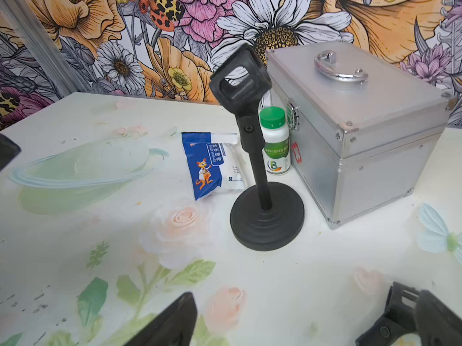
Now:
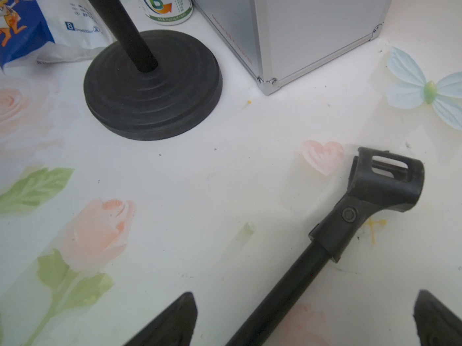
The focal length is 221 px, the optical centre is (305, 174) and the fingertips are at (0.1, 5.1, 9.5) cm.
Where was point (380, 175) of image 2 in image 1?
[408, 306]
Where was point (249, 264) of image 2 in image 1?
out of view
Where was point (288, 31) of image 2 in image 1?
[351, 196]
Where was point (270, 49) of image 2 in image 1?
[340, 204]
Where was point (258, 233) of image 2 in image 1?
[320, 331]
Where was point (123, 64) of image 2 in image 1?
[254, 204]
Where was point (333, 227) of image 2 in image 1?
[373, 339]
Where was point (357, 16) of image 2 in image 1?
[396, 183]
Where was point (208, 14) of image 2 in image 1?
[301, 173]
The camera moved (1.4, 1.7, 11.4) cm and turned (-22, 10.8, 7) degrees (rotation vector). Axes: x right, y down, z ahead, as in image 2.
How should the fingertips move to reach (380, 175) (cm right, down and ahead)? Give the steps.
Match in image 1: (408, 306)
Lens distortion: small
Corrected for the turn = (408, 306) rotated by (22, -10.8, -7) degrees = (359, 195)
Shift in x = 359 − 380 = -21 px
Pixels from centre = 359 − 305 = 54 px
Depth = (focal length × move right − pixels from centre × move ahead) / shift = (221 × 1.4 − 54 × 11.4) / (-21) = (309.4 − 615.6) / (-21) = -306.2 / (-21) = 14.6 cm
Right of the camera = (x − centre x) × depth / focal length = (380 − 305) × 14.6 / 221 = 5.0 cm
Down from the camera = (y − centre y) × depth / focal length = (175 − 174) × 14.6 / 221 = 0.1 cm
Offset = (right, down, depth) − fingertips = (5.0, 0.1, 14.6) − (0.1, 5.1, 9.5) = (4.9, -5.0, 5.1) cm
Between the fingers? no
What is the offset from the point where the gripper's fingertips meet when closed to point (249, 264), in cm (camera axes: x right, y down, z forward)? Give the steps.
Match in image 1: out of view, so can't triangulate
Estimated depth ≈ 14.9 cm
Right of the camera ≈ -3.8 cm
Down from the camera ≈ 5.6 cm
Offset = (right, down, depth) − fingertips = (-3.8, 5.6, 14.9) − (0.1, 5.1, 9.5) = (-3.9, 0.5, 5.4) cm
Between the fingers? no
